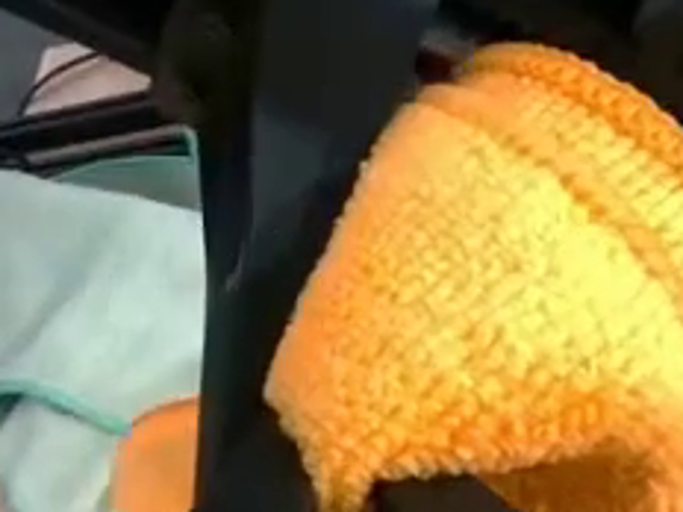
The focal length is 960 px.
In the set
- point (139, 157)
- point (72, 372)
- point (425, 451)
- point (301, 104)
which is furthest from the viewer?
point (139, 157)

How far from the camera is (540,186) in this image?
97 millimetres

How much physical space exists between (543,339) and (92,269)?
41.4 cm

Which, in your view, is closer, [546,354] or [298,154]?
[546,354]

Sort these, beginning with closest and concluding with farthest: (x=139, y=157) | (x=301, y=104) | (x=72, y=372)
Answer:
1. (x=301, y=104)
2. (x=72, y=372)
3. (x=139, y=157)

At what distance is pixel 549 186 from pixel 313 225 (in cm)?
2.9

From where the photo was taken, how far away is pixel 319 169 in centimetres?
11.5

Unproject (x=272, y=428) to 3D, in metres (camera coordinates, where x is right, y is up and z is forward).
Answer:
(-0.007, -0.018, 0.099)

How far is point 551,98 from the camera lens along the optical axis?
0.341 ft

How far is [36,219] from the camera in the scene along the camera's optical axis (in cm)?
53.0

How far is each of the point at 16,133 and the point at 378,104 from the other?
58.3 cm

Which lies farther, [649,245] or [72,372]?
[72,372]

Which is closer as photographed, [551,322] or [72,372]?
[551,322]

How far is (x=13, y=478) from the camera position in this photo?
43.2 cm

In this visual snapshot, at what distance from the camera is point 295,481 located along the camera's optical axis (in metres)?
0.085

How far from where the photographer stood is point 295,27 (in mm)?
114

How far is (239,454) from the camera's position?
9.2 centimetres

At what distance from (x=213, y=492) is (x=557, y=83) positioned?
0.057 meters

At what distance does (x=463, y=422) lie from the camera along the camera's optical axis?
0.286ft

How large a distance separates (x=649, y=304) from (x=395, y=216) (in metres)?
0.026

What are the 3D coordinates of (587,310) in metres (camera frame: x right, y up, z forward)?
(0.023, -0.005, 0.093)

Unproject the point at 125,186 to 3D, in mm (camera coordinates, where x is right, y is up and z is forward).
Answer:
(-131, 41, 566)
